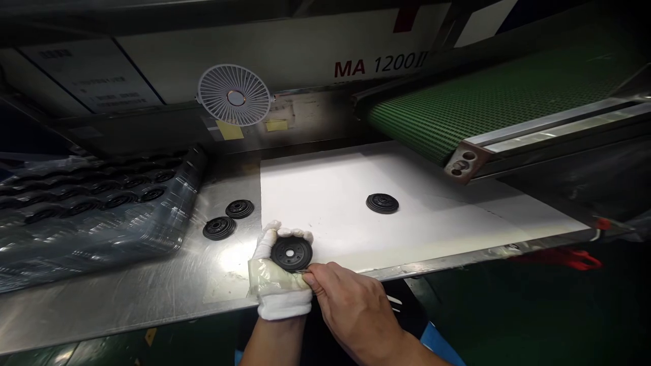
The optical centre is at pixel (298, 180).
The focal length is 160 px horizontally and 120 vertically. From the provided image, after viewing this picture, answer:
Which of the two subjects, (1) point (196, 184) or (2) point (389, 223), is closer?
(2) point (389, 223)

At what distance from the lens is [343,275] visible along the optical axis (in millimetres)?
199

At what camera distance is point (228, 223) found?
1.091 ft

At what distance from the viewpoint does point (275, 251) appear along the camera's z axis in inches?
9.52

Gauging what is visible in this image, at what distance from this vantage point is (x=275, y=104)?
0.494 m

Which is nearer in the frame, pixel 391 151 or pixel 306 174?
pixel 306 174

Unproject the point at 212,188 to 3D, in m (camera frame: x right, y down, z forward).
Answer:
(-0.251, 0.032, 0.467)

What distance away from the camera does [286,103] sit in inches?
19.39

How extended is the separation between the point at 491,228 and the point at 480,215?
0.107ft

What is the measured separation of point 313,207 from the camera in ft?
1.192

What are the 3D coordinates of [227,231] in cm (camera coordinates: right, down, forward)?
(-14.2, 13.5, 32.0)

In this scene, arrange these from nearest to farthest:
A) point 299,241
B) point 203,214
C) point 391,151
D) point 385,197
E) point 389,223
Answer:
point 299,241 < point 389,223 < point 385,197 < point 203,214 < point 391,151

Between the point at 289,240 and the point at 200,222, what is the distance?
26.0 cm

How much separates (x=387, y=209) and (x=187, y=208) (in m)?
0.455

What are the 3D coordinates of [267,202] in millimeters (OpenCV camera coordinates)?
(-74, 71, 387)

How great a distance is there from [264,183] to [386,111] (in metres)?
0.362

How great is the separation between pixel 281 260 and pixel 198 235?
21.5 centimetres

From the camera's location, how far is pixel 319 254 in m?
0.280

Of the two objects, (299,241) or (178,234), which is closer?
(299,241)

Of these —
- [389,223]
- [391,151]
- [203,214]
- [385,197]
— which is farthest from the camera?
[391,151]

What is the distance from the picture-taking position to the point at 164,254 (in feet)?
0.980

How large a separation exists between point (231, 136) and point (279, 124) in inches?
6.81

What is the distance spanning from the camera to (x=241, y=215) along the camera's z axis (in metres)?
0.361
